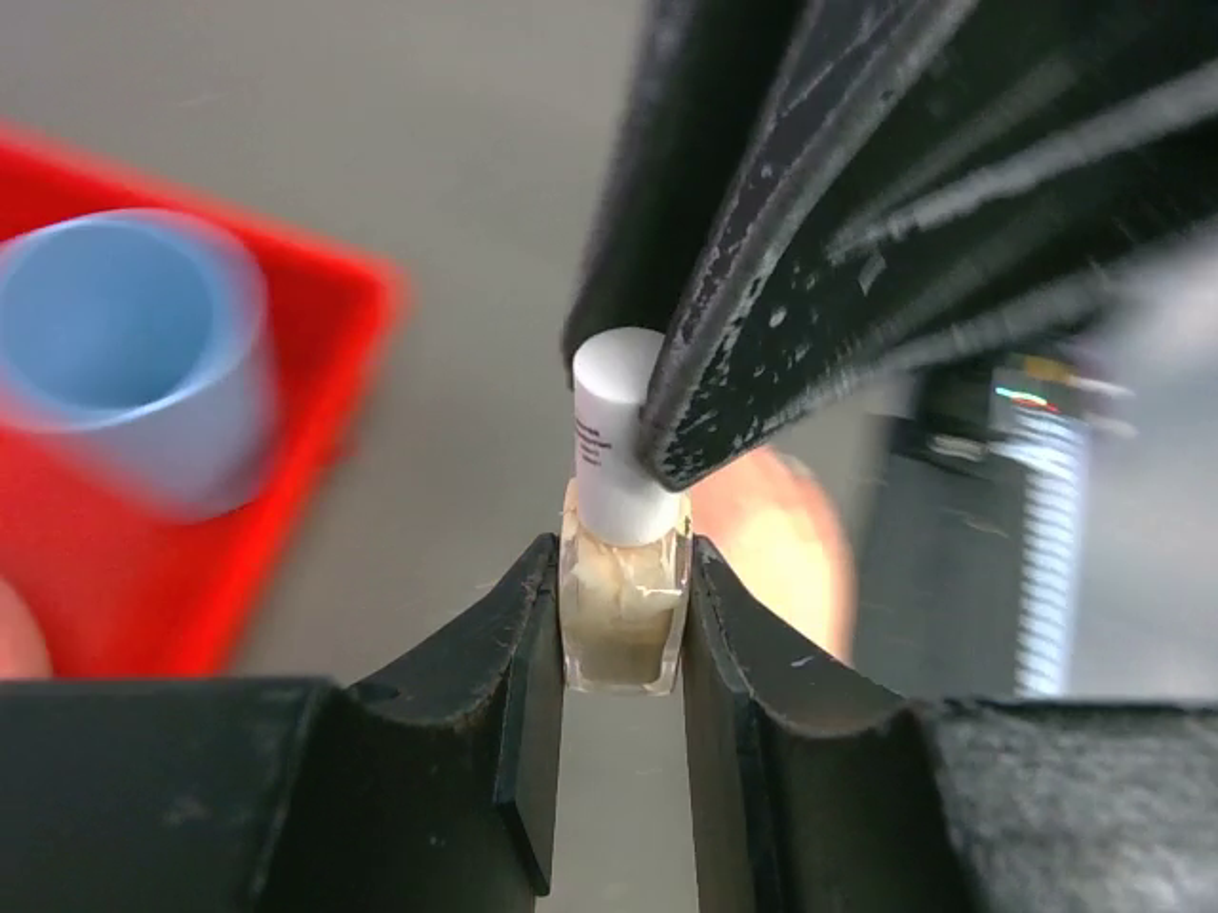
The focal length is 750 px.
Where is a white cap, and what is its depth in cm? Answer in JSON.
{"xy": [628, 508], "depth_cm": 10.6}
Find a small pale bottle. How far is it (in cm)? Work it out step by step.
Pixel: (623, 562)
Endpoints: (565, 507), (690, 514)
Apparent span = √((690 - 565)² + (514 - 507)²) = 125 px
Actual span ≈ 1.9 cm
Distance = focal length × actual span / apparent span = 750 × 1.9 / 125 = 11.4 cm
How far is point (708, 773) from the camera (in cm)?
8.8
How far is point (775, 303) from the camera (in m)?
0.083
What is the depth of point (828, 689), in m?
0.076
